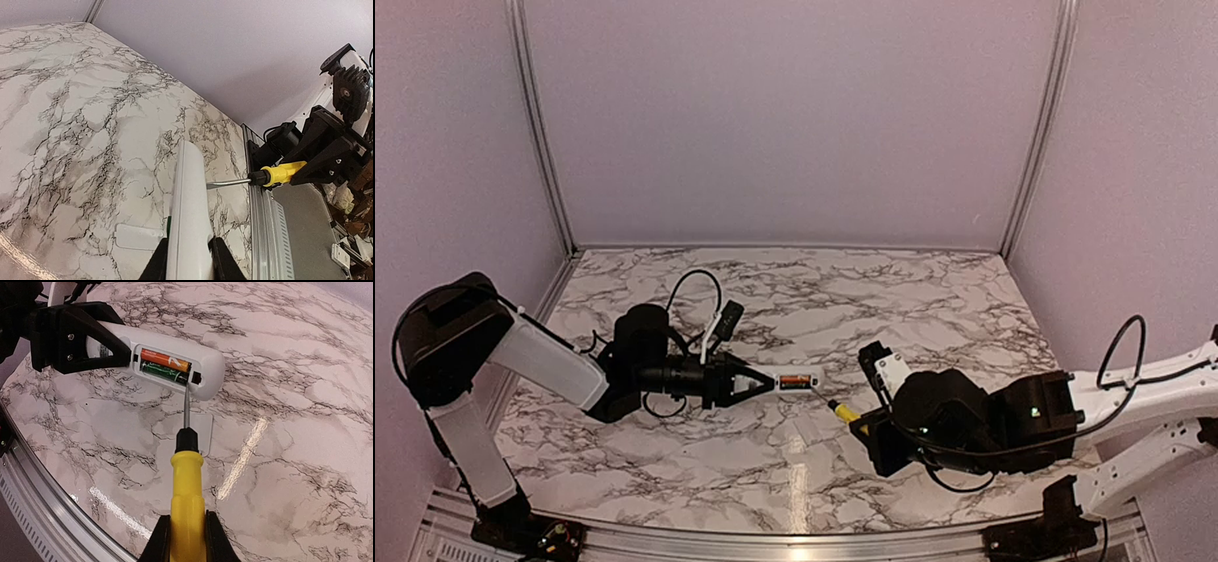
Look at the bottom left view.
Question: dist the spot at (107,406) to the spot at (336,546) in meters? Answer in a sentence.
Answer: It comes to 0.395 m.

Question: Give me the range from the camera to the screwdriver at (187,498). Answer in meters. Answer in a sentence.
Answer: It's roughly 0.090 m from the lens.

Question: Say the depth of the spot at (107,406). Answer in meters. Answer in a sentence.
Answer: It's 0.311 m away.

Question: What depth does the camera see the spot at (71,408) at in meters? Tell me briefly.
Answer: 0.325 m or so.

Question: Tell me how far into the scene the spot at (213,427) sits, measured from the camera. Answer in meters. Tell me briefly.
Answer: Maybe 0.266 m.

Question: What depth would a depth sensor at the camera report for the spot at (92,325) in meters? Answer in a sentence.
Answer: The camera is 0.152 m from the spot at (92,325).

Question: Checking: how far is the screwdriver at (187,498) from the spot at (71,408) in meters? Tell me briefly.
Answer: 0.315 m or so.

